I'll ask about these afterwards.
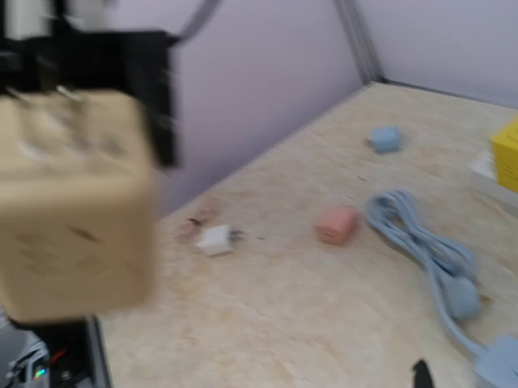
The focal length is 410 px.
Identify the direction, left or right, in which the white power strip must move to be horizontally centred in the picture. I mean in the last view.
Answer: left
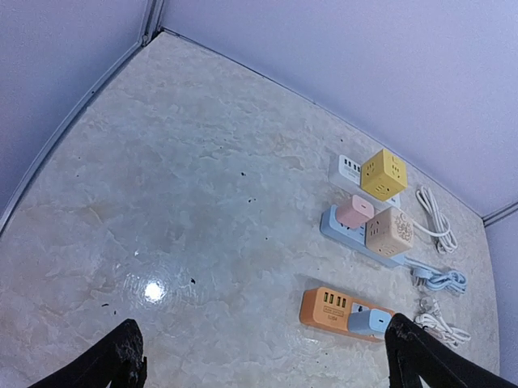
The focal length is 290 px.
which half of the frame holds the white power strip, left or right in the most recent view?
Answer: right
